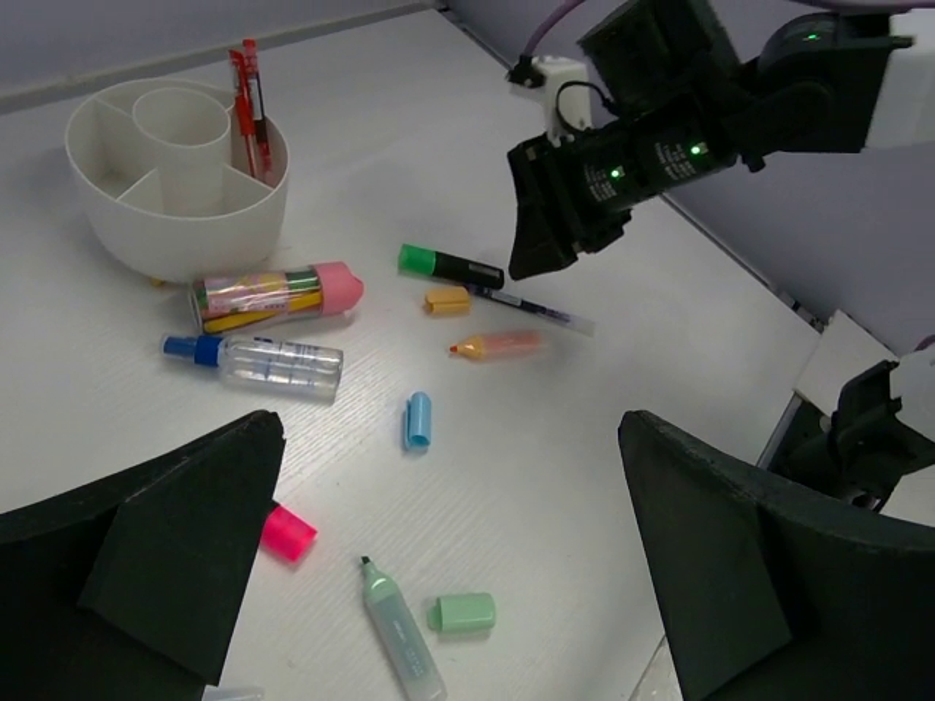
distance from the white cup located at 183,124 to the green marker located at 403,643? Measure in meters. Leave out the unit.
0.399
